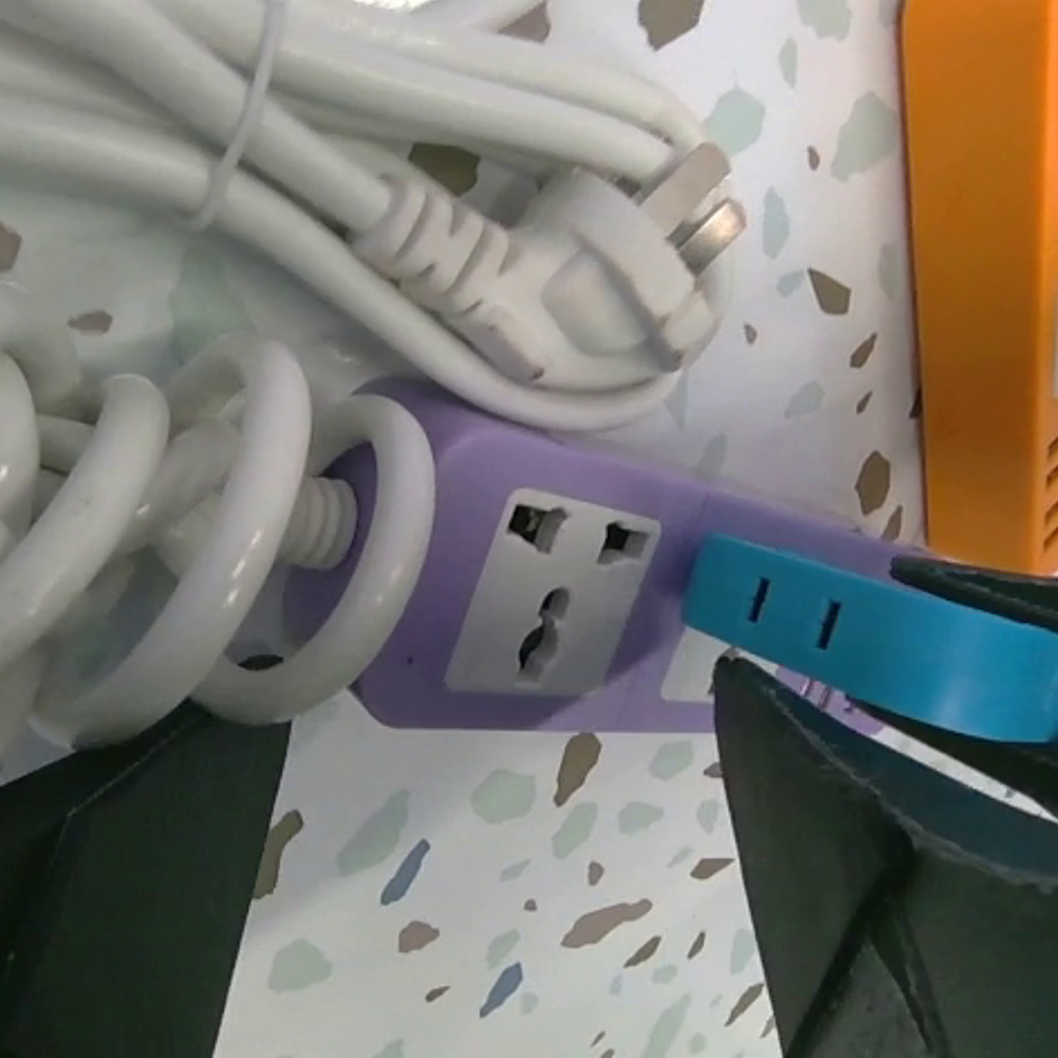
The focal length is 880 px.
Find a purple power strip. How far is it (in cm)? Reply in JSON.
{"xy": [534, 588], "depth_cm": 13.3}
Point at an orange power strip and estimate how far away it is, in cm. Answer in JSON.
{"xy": [1014, 274], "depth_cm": 19.2}
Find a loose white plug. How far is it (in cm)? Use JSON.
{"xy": [628, 247], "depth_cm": 12.0}
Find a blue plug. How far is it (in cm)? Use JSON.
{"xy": [870, 644], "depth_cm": 12.3}
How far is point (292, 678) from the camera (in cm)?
10.5
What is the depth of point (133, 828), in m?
0.09
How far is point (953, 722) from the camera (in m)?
0.12
